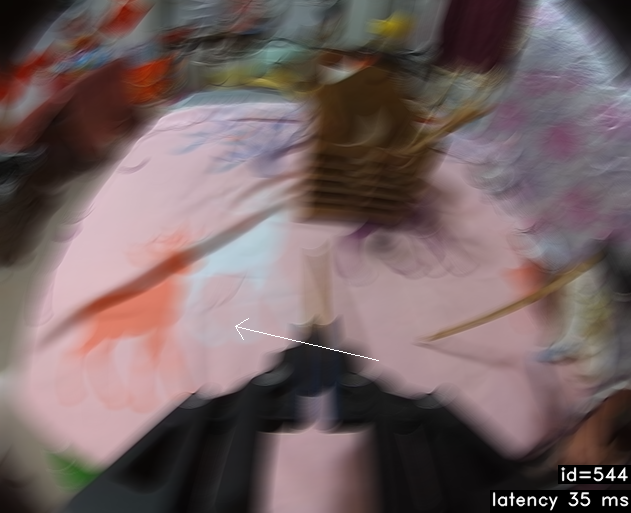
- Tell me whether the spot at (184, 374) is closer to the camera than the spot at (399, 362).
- yes
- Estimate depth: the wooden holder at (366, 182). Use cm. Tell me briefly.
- 26.5 centimeters or so.
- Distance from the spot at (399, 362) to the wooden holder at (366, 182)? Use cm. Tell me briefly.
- I'd say 20.1 centimeters.
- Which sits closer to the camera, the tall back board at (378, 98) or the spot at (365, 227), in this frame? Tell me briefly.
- The tall back board at (378, 98) is closest.
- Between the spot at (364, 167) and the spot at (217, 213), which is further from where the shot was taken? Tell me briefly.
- The spot at (217, 213).
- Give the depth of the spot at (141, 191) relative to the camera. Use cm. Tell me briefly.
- It's roughly 30.1 centimeters from the lens.
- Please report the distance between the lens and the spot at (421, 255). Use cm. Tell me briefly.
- It's 29.8 centimeters away.
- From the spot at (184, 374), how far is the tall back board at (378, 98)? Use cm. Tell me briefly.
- roughly 35.5 centimeters
